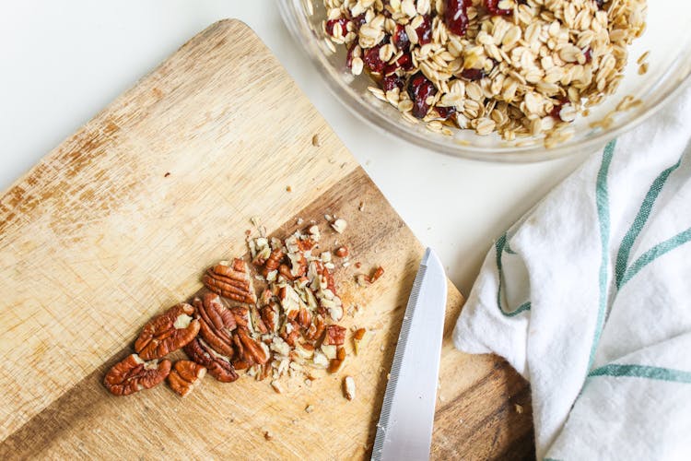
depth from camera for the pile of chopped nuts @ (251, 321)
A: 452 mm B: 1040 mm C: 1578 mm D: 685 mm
A
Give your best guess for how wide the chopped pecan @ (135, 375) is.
17 mm
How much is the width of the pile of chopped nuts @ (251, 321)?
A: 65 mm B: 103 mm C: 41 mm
A
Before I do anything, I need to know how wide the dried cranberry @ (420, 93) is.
12 mm
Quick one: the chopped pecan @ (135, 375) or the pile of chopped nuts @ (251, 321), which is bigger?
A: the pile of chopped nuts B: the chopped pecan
A
